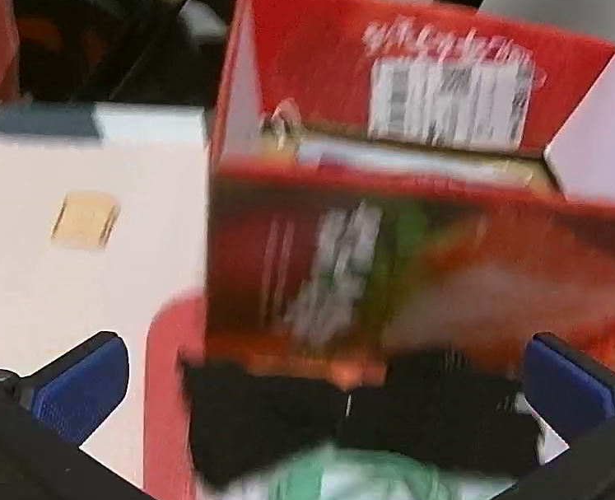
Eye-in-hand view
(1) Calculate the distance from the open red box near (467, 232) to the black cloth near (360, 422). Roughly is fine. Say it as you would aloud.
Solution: Ten centimetres.
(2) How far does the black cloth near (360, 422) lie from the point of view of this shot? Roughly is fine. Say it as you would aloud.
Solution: Twenty-eight centimetres.
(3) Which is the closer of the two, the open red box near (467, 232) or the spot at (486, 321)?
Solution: The open red box near (467, 232).
